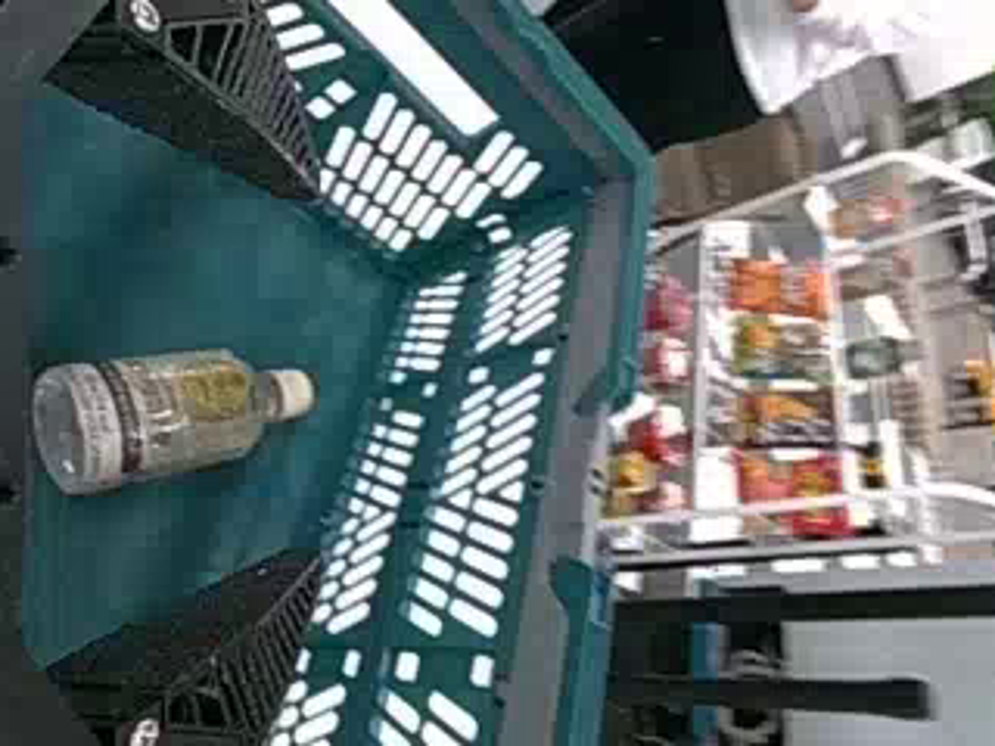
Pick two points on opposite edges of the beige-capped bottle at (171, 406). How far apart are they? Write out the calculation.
Physical size ~ 6.1 cm
Opposite edges: (166, 356), (179, 470)
Size in the image = sqrt((179 - 166)**2 + (470 - 356)**2) = 115 px
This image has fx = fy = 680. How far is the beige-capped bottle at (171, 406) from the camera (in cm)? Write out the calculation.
Distance from the camera = focal length * physical size / size in the image = 680 * 6.1 / 115 = 36.1 cm
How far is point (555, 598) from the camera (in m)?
0.299
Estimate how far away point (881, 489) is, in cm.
103.6
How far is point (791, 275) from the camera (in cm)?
156.4
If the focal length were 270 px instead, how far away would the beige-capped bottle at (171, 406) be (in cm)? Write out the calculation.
Distance from the camera = focal length * physical size / size in the image = 270 * 6.1 / 115 = 14.3 cm
